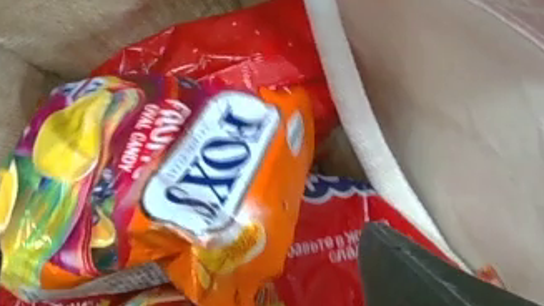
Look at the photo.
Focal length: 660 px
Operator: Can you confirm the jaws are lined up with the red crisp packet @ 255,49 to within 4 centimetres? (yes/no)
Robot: no
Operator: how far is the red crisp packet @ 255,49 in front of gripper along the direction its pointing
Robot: About 15.4 centimetres along the axis.
